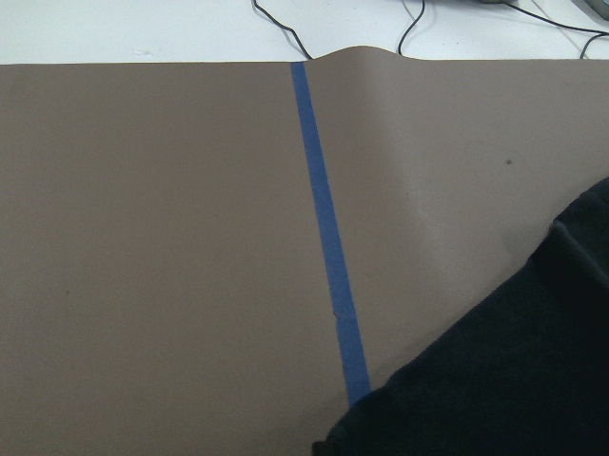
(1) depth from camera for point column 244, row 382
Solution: Approximately 181 mm
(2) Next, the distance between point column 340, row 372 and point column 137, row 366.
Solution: Approximately 84 mm
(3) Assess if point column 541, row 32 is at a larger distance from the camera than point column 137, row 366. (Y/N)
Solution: Y
